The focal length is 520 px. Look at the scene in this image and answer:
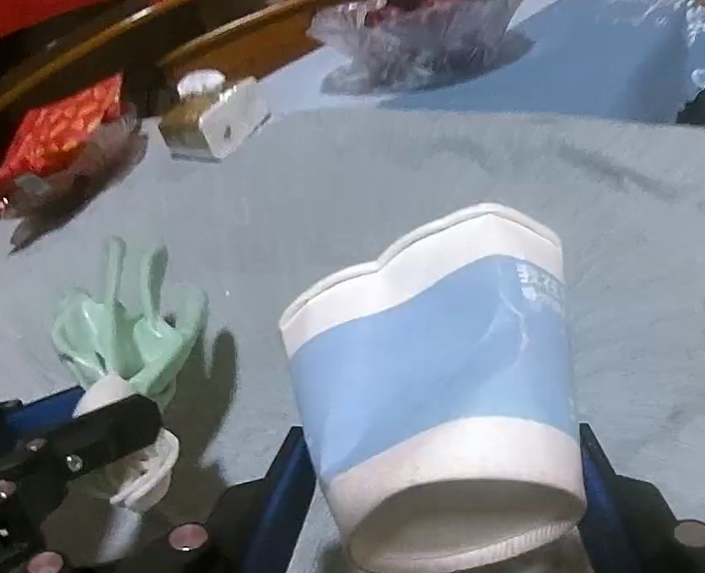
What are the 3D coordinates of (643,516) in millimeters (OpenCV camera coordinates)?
(49, 40, 73)

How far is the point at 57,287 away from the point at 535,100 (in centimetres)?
47.0

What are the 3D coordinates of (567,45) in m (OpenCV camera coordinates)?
(0.238, -0.282, 0.516)

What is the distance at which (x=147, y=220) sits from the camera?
18.60 inches

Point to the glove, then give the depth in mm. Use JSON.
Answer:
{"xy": [127, 334], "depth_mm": 193}

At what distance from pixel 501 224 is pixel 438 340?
0.033m

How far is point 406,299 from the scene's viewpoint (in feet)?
0.375

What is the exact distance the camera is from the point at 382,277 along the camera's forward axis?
4.76 inches

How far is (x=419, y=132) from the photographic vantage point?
37.4 cm

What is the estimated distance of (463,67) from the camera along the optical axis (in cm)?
50.5

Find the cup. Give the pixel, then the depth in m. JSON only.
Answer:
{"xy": [439, 376], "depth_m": 0.098}

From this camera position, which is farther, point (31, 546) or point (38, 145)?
point (38, 145)

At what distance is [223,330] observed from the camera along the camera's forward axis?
0.963ft

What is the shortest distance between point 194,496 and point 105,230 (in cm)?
37.6

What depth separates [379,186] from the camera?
1.157ft

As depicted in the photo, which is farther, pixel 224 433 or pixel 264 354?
pixel 264 354

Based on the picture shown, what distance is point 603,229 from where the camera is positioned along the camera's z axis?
0.793 feet

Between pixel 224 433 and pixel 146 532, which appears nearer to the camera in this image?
pixel 146 532

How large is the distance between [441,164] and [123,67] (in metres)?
1.097
